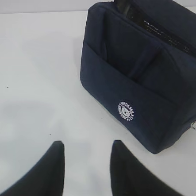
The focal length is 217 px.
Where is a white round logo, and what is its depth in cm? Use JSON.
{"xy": [126, 111], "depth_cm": 36.5}
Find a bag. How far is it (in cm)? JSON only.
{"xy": [149, 75], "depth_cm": 30.5}
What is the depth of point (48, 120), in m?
0.412
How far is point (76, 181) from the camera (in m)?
0.335
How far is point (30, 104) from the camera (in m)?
0.439
